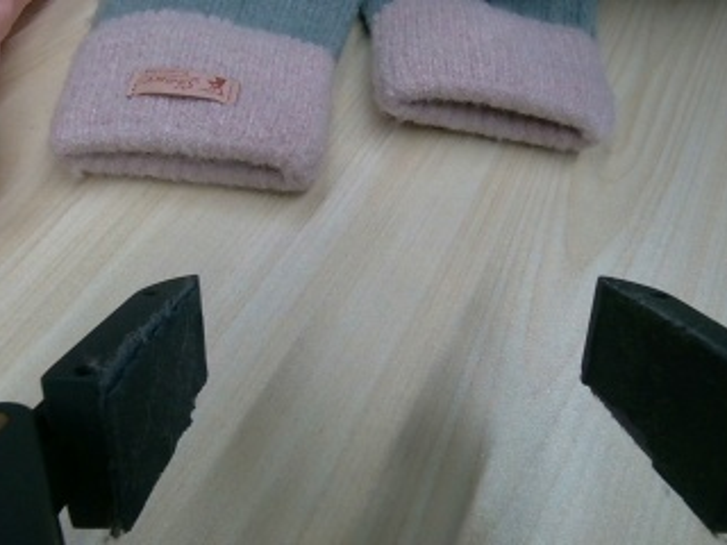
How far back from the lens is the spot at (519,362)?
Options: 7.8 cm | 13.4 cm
13.4 cm
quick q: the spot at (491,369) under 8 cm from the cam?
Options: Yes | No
No
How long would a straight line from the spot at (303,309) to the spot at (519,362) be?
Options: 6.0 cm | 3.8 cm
6.0 cm
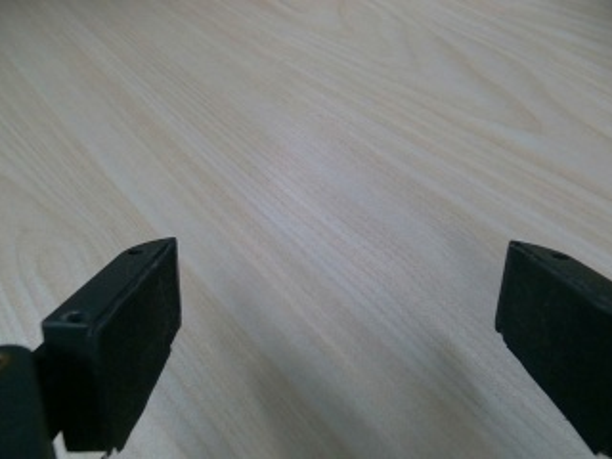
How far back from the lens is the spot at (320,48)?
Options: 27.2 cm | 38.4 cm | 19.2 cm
19.2 cm
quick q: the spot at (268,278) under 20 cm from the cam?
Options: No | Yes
Yes
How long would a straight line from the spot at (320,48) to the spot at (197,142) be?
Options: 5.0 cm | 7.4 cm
7.4 cm
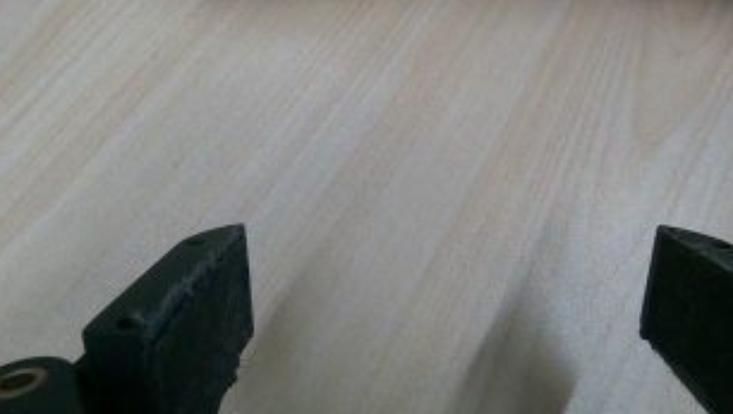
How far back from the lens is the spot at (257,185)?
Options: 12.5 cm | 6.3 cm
12.5 cm
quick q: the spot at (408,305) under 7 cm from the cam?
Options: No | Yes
No
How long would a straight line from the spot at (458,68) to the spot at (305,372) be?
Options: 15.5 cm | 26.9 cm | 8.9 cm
8.9 cm
